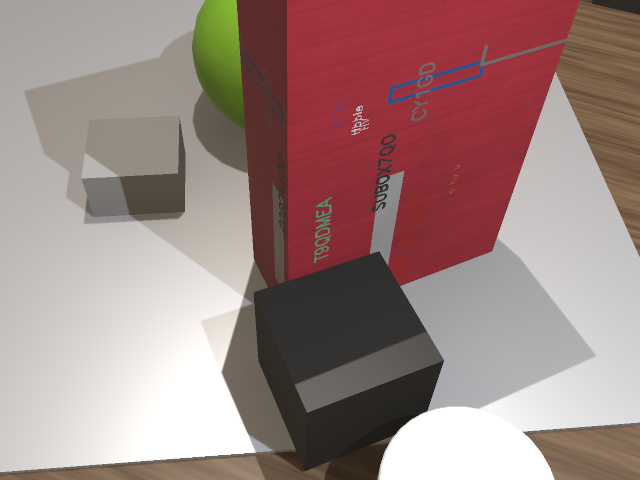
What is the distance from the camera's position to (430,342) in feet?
0.70

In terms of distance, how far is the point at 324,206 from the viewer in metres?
0.22

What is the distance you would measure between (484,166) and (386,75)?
0.218 ft

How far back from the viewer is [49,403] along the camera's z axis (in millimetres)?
244

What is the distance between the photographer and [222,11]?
282 mm

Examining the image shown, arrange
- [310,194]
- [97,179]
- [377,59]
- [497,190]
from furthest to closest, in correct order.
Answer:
[97,179], [497,190], [310,194], [377,59]

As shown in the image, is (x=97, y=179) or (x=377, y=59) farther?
(x=97, y=179)

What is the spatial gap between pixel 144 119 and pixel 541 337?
0.18m

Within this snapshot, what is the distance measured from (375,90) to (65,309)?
0.15 m

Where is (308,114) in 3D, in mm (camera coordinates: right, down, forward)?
(-3, -32, 188)

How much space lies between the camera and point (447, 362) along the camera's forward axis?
258mm

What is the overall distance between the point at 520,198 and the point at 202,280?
13.6 cm

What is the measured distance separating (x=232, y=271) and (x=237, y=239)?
0.02m

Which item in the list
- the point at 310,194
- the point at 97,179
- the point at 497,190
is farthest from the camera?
the point at 97,179

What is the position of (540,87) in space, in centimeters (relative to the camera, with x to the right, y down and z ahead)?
(6.7, -4.6, 22.3)

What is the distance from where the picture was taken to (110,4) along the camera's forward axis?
385mm

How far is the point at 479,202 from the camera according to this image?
257 mm

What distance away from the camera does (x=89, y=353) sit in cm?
25.6

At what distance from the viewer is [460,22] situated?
0.19 m

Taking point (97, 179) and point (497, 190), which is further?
point (97, 179)

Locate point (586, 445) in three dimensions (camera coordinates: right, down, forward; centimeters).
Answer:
(8.8, 6.8, 24.3)

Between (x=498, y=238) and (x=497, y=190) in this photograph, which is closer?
(x=497, y=190)

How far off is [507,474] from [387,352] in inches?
1.84
